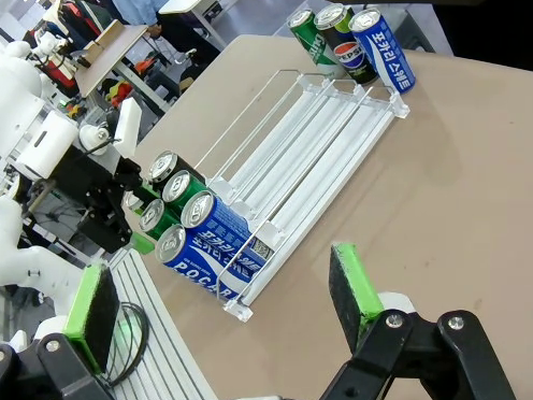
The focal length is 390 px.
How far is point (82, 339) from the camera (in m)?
0.09
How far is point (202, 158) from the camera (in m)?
0.81
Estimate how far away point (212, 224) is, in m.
0.45
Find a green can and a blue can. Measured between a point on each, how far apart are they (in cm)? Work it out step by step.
Green can: pixel (303, 26), depth ≈ 62.5 cm
Blue can: pixel (370, 28), depth ≈ 49.8 cm
Difference in the image plane ≈ 8.6 cm
Depth difference = 62.5 - 49.8 = 12.7 cm
Total distance = √(difference in the image plane² + depth difference²) = √(8.6² + 12.7²) = 15.3 cm
